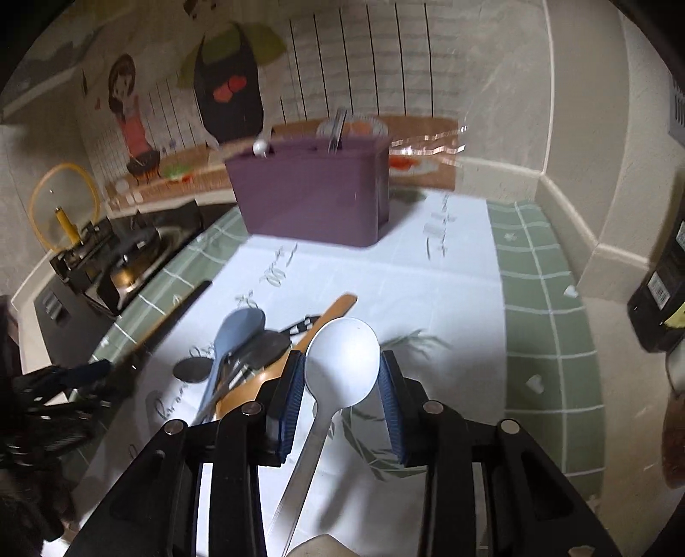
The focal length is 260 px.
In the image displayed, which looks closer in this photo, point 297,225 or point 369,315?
point 369,315

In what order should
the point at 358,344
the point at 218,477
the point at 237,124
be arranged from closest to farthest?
the point at 218,477
the point at 358,344
the point at 237,124

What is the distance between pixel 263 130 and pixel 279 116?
4.6 centimetres

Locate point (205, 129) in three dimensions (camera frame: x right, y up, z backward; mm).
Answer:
(-284, 340, -423)

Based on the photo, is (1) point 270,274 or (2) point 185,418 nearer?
(2) point 185,418

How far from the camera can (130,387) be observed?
18.1cm

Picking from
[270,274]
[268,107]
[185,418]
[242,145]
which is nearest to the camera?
[185,418]

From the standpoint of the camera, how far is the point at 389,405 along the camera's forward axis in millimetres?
91

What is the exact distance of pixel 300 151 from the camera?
0.30 m

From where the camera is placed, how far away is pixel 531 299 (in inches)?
7.75

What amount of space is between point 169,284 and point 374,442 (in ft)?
0.90

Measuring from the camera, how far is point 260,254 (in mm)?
300

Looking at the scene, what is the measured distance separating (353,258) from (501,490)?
0.803 feet

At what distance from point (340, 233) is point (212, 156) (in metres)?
0.41

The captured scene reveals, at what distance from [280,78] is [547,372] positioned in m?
0.51

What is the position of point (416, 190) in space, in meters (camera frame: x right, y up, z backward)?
(0.116, 0.154, -0.372)

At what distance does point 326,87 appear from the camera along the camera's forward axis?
319mm

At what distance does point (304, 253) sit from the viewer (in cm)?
28.9

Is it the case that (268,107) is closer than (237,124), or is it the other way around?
(268,107)

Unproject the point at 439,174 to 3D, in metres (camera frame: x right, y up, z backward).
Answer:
(0.150, 0.178, -0.353)

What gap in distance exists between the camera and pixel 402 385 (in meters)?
0.09

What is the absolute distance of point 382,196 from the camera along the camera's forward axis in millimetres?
275

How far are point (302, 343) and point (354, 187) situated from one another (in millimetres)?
148
